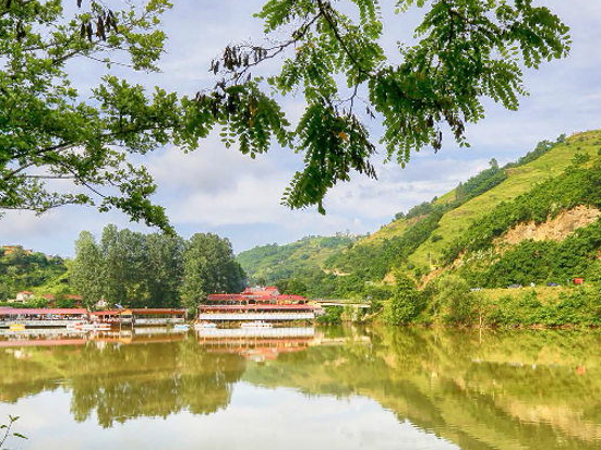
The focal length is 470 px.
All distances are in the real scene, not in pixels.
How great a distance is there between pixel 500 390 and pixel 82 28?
19.0 metres

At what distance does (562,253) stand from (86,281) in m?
62.4

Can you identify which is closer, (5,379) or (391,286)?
(5,379)

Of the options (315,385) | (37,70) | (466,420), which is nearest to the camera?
(37,70)

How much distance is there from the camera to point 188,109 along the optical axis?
3091 mm

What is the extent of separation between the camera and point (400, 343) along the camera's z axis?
40.7 meters

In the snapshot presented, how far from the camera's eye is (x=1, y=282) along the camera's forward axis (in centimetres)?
8592

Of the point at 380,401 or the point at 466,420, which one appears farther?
the point at 380,401

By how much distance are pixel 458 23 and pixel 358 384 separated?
21254 mm

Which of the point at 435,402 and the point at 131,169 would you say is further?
the point at 435,402

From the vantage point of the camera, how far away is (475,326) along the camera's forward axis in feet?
168

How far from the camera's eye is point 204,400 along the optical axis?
19.6 meters

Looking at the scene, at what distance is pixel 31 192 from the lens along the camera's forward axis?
7.92 m

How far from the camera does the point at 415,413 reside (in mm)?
15385

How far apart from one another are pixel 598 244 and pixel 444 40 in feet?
215

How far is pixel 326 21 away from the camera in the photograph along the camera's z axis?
3.05 m

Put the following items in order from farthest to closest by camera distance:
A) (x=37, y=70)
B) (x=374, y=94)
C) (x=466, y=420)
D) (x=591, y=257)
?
(x=591, y=257) → (x=466, y=420) → (x=37, y=70) → (x=374, y=94)

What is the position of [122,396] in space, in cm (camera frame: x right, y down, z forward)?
(-704, 718, 2066)

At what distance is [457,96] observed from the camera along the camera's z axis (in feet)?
10.3

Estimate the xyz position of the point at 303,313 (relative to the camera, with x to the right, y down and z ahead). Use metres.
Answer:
(1.06, 12.81, 67.57)

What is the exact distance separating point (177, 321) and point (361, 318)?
26.0 m

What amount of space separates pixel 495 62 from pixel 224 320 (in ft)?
218

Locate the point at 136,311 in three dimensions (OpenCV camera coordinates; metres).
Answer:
(-20.66, 11.87, 67.33)
